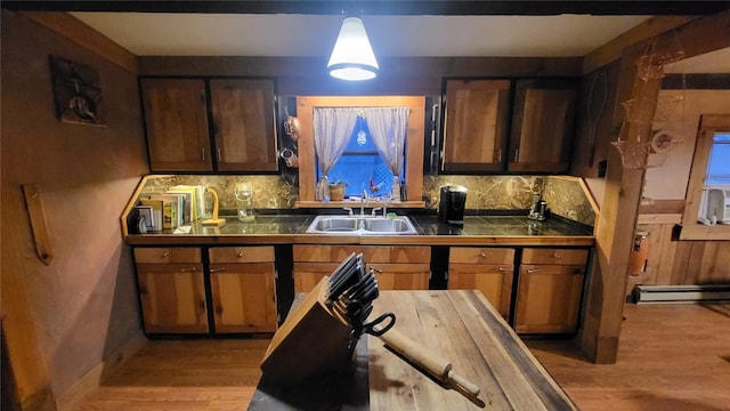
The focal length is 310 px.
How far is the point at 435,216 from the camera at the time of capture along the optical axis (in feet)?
9.41

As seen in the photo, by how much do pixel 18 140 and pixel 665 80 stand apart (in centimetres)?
448

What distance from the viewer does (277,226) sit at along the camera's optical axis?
252 cm

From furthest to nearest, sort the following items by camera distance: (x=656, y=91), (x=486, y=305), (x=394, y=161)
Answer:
(x=394, y=161) → (x=656, y=91) → (x=486, y=305)

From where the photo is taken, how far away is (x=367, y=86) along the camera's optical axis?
2447 mm

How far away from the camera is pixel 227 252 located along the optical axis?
2340mm

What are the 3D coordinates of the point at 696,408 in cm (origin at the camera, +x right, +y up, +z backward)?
(199, -121, -187)

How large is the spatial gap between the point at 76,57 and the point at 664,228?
4.97 meters

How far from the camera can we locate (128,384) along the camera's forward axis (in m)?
2.02

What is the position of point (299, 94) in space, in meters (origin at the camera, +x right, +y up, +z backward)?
(-0.51, 0.87, -2.44)

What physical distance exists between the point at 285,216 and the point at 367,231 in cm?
82

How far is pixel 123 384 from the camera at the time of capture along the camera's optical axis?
2020 mm

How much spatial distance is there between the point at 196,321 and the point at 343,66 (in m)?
2.25

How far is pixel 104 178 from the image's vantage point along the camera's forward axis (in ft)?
6.72

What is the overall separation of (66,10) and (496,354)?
2.26 meters

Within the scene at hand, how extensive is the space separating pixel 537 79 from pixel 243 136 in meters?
2.33

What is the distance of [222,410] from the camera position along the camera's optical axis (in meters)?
1.83

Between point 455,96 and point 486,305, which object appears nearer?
point 486,305

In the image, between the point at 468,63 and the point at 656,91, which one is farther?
the point at 468,63

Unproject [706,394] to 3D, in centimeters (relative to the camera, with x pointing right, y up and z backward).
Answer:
(216, -120, -197)

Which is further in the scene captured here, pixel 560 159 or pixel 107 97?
pixel 560 159

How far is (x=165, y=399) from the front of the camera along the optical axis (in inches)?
75.2

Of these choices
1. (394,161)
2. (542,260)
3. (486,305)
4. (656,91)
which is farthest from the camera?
(394,161)
